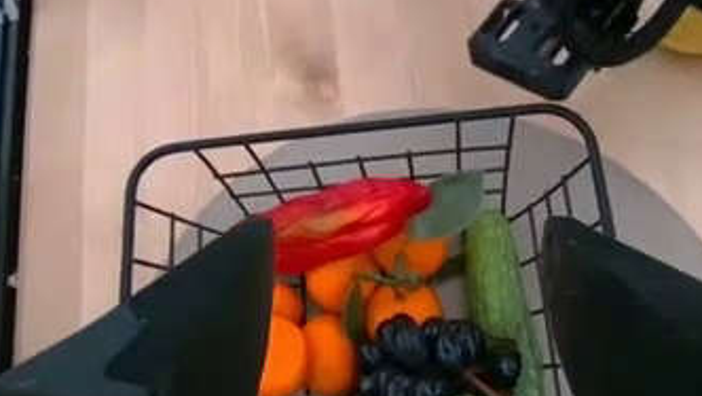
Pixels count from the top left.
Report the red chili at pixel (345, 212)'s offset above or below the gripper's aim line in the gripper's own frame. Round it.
Move 10 cm down.
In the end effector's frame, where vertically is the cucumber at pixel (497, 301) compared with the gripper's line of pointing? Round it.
16 cm down in the tool frame.
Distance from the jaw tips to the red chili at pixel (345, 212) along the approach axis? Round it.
23 cm forward.
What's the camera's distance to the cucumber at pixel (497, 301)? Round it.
I'd say 37 cm.
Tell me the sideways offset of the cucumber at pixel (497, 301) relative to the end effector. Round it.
About 8 cm to the right.
